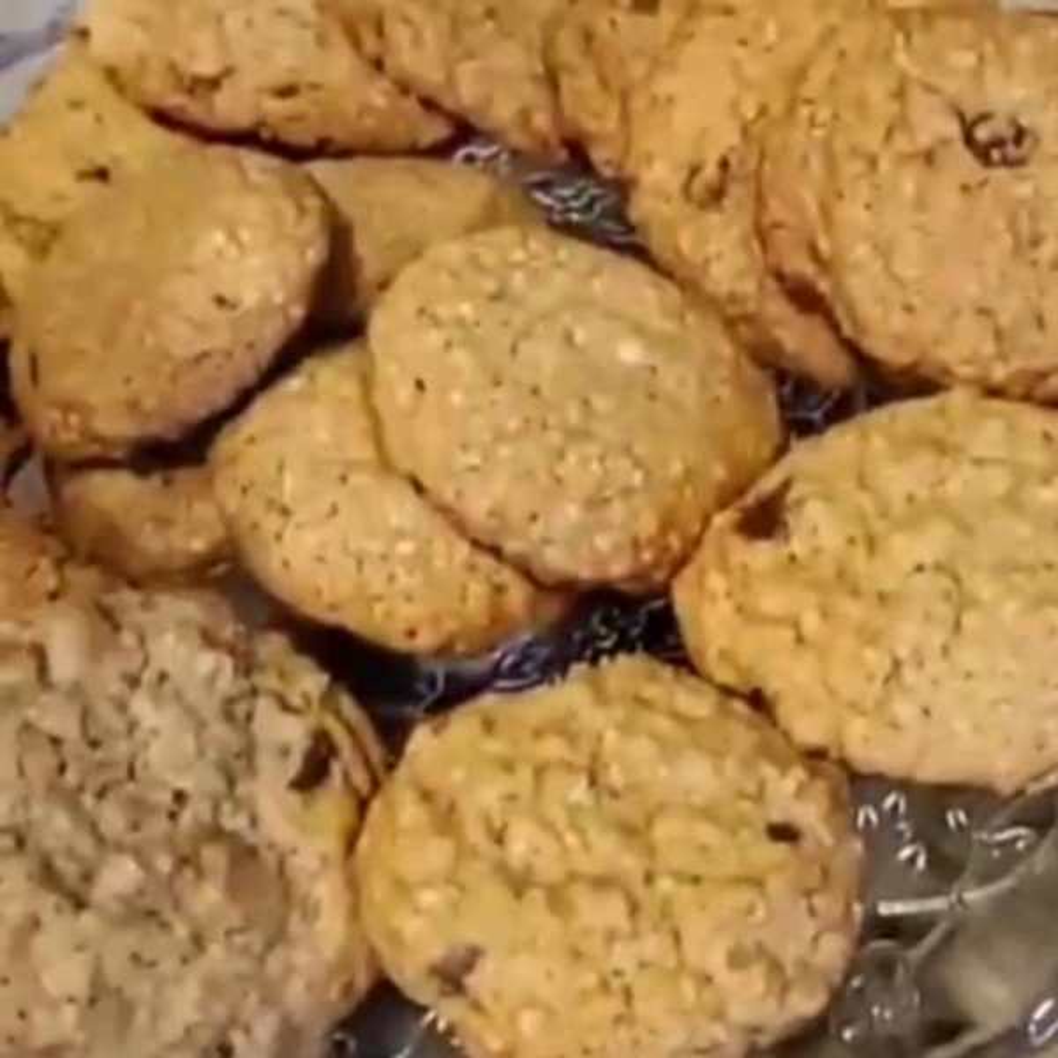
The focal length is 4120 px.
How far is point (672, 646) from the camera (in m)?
0.658
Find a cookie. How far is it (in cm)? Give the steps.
Position in the image: (566, 404)
Opposite edges: (383, 298), (729, 499)
Size in pixels = sqrt((729 - 383)^2 + (499 - 298)^2) = 400 px
True size ≈ 6.3 cm
Depth = focal length * true size / size in pixels = 4120 * 6.3 / 400 = 64.9 cm
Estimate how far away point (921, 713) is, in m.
0.626
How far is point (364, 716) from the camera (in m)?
0.642
